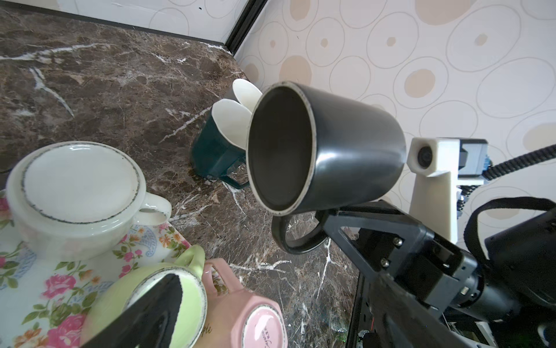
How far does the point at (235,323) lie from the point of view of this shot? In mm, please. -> Around 162 mm.
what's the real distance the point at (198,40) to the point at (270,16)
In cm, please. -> Around 21.7 cm.
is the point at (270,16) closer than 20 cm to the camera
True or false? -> False.
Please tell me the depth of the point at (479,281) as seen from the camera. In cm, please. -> Around 17.5 cm.
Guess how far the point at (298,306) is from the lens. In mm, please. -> Around 344 mm.
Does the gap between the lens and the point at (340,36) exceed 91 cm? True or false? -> False.
